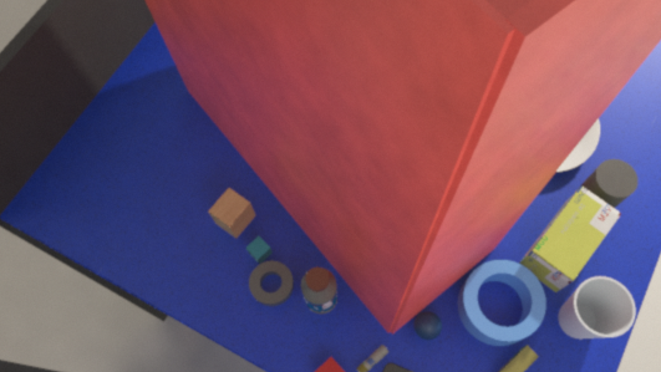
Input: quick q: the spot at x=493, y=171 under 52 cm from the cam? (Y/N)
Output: Y.
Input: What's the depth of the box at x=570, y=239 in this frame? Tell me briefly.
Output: It's about 81.5 cm away.
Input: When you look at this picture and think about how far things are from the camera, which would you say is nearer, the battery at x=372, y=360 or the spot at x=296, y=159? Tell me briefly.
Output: The closer one is the spot at x=296, y=159.
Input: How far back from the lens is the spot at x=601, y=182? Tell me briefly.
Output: Looks like 84.6 cm.
